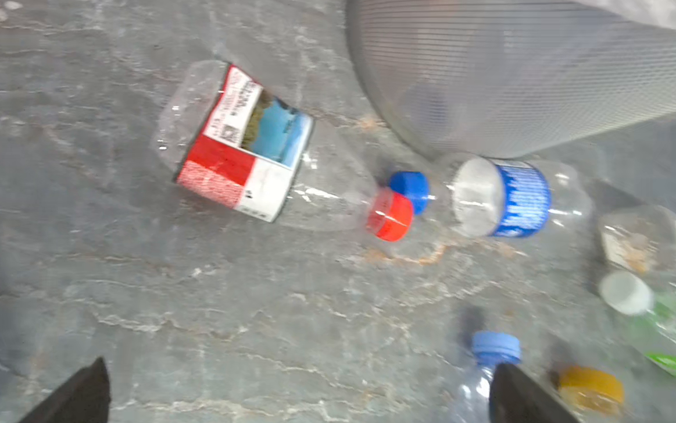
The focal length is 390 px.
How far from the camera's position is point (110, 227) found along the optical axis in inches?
8.62

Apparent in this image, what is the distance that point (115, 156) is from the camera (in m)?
0.226

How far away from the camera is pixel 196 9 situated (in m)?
0.268

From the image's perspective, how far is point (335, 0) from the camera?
1.097ft

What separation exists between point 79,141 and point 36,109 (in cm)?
2.9

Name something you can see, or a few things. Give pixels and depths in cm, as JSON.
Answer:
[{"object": "blue-capped bottle", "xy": [502, 195], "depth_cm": 30.4}]

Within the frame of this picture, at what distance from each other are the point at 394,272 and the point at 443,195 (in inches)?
2.79

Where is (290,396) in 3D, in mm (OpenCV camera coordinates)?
(-32, 107, 258)

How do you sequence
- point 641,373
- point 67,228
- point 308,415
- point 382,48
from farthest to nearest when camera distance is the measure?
point 641,373
point 382,48
point 308,415
point 67,228

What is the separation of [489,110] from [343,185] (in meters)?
0.112

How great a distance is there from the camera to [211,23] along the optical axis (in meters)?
0.272

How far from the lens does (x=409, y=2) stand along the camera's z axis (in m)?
0.263

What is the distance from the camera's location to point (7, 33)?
0.672ft

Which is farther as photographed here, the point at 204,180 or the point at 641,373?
the point at 641,373

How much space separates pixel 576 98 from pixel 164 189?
0.251 meters

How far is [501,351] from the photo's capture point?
0.306 meters

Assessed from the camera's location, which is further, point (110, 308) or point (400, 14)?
point (400, 14)

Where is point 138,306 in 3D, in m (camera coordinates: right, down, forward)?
(-0.116, 0.051, 0.221)
